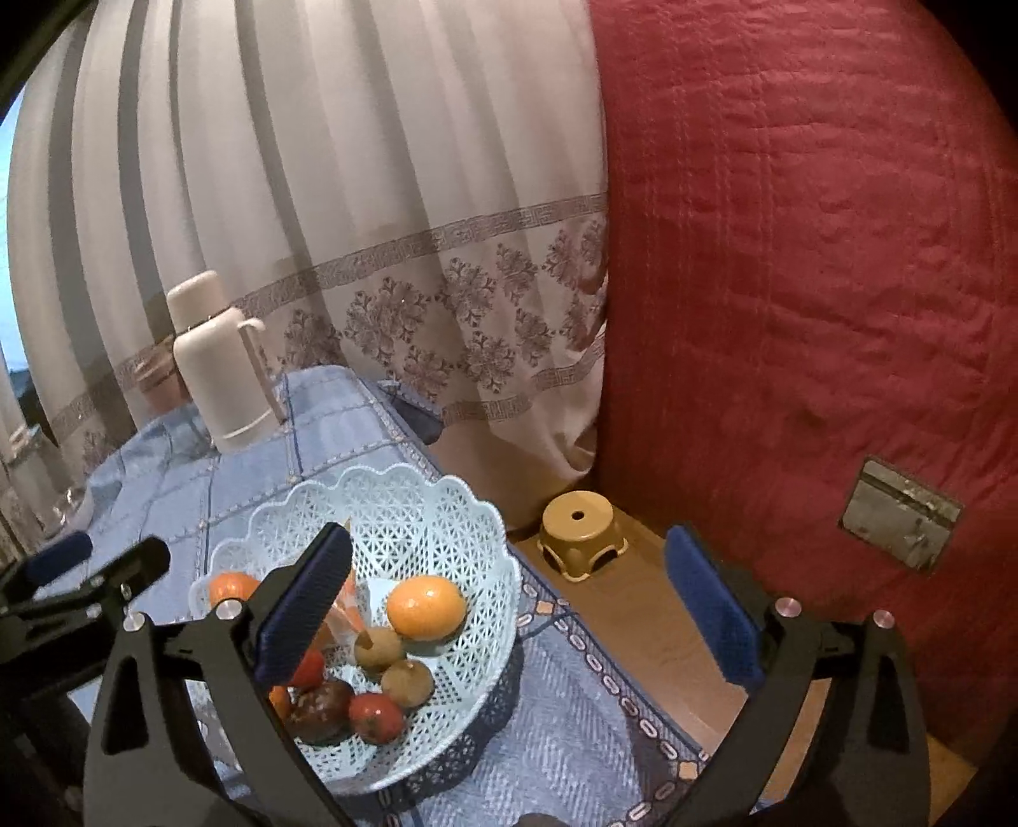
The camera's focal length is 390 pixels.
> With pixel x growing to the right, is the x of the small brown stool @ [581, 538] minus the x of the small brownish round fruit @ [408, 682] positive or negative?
Positive.
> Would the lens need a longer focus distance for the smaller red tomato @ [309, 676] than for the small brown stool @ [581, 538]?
No.
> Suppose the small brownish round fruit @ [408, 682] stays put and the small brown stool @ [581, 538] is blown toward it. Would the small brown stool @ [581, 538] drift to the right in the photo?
No.
